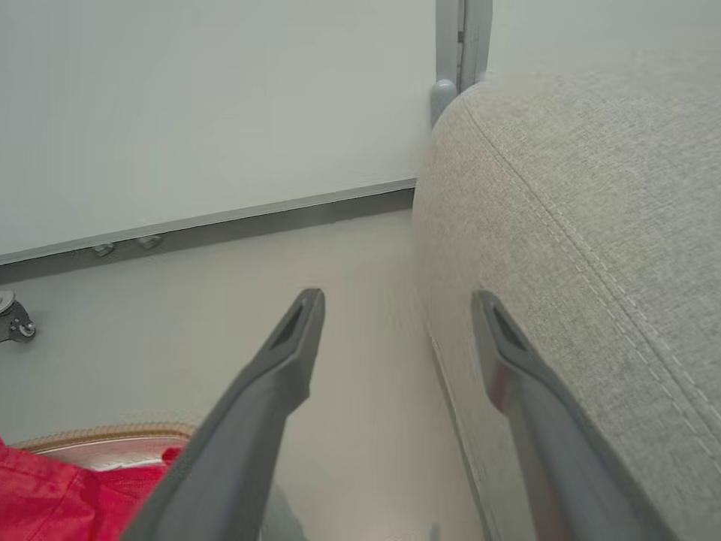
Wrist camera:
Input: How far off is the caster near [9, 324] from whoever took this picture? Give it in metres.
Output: 0.585
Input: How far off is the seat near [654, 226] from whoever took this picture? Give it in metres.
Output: 0.146
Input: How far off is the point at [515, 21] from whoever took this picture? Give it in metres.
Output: 0.494
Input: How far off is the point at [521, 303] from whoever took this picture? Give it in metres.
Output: 0.180
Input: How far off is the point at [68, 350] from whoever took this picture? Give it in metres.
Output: 0.596
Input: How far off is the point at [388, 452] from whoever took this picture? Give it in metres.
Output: 0.417
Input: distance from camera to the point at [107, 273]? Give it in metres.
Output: 0.706
